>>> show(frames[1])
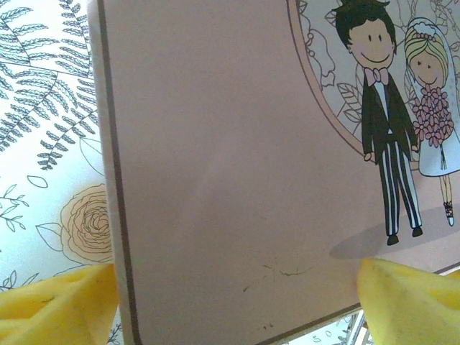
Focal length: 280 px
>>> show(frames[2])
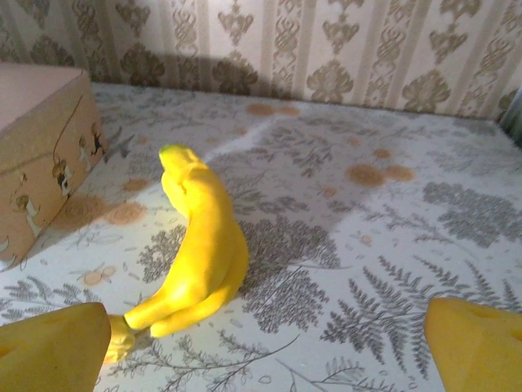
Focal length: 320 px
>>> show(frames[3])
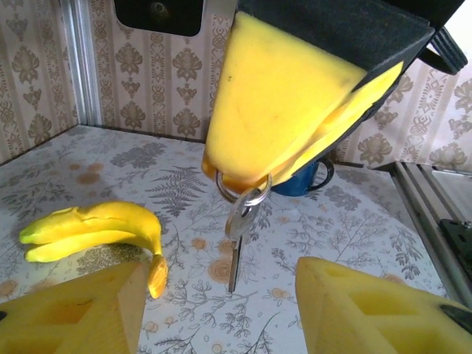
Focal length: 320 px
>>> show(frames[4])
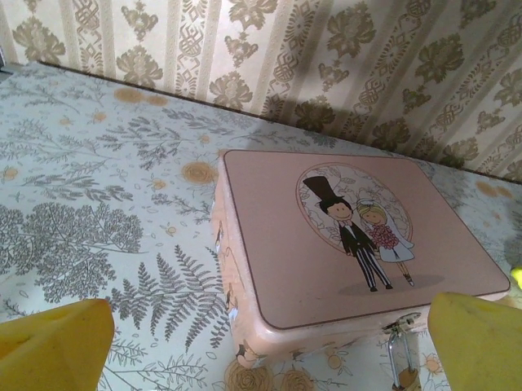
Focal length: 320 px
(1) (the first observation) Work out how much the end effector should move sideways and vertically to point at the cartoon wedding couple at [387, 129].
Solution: 5.7 cm right; 4.0 cm up
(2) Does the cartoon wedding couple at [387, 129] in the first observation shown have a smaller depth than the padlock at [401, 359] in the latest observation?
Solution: Yep
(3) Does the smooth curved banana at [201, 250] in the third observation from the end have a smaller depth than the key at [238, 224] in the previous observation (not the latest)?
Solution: Nope
